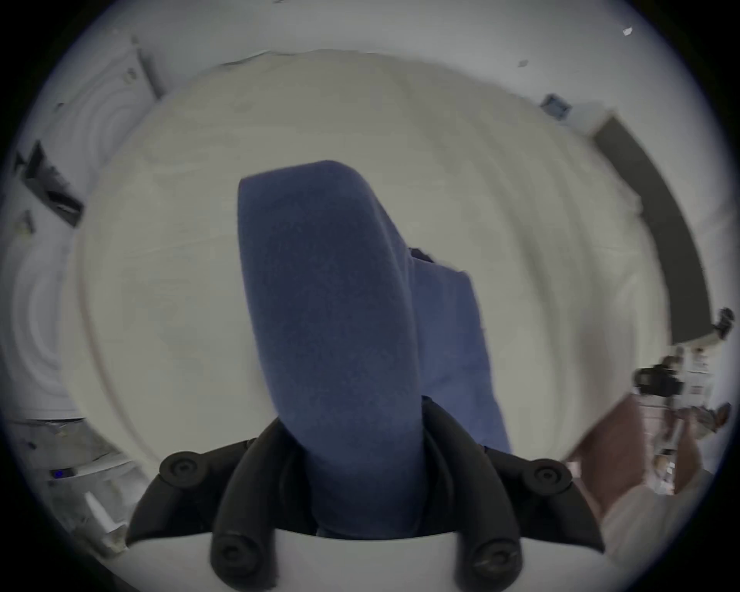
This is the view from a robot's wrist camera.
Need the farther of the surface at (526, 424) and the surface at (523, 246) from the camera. surface at (523, 246)
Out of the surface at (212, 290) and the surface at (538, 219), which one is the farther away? surface at (538, 219)
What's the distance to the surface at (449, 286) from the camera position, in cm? 22.3
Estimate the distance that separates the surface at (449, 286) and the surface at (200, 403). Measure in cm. 29.8
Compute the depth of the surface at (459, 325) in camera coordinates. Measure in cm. 21.8
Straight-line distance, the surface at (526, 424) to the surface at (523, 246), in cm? 23.9
